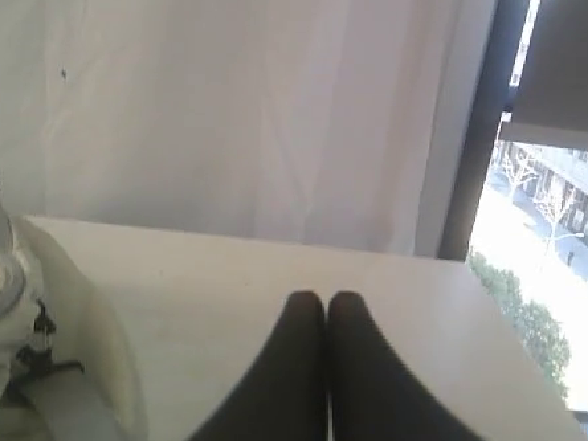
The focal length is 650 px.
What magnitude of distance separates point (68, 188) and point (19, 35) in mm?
181

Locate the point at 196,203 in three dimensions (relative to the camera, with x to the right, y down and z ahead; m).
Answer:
(-0.121, -0.022, 0.812)

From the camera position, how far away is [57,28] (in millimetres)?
719

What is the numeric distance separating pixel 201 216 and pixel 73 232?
0.521ft

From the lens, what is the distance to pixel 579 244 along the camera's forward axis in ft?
4.445

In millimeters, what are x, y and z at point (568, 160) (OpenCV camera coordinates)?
(529, -115, 1245)

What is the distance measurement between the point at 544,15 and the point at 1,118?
2.491 ft

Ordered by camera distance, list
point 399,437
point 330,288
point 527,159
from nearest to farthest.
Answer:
point 399,437
point 330,288
point 527,159

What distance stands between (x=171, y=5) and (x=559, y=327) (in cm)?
113.0

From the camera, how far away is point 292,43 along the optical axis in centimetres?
75.3

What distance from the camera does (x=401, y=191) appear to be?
0.851 meters

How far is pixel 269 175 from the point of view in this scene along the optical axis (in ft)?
2.662

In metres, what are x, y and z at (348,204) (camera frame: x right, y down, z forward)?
(0.071, -0.021, 0.843)

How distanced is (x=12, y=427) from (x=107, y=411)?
0.055 m

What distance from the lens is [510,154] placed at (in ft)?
3.981

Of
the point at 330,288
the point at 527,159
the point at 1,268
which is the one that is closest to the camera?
the point at 1,268

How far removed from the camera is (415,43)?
0.776 meters

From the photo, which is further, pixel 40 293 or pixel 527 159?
pixel 527 159

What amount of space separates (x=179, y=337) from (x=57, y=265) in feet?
0.387

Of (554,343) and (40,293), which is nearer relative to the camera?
(40,293)

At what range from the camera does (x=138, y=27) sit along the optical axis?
0.726 metres

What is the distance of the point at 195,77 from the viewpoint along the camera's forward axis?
2.473ft

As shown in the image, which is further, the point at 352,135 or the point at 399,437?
the point at 352,135
